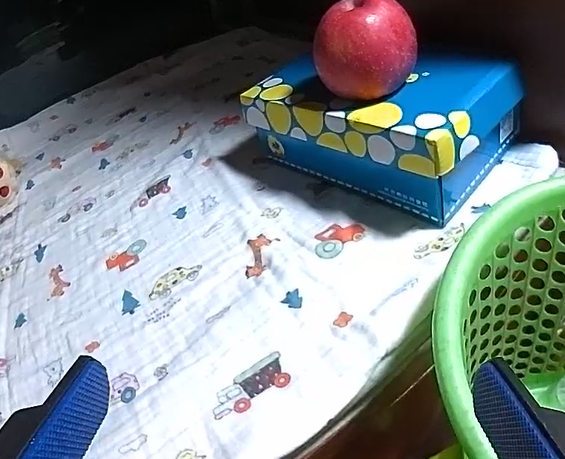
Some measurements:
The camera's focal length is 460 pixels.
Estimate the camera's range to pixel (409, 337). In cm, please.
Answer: 28.0 centimeters.
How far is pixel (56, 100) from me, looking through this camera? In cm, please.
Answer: 76.8 centimeters.
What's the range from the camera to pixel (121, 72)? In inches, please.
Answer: 32.1 inches.
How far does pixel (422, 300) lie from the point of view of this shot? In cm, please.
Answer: 29.2 centimeters.
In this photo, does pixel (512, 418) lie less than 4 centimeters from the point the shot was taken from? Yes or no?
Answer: No.
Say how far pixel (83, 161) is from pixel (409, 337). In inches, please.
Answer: 20.7 inches.
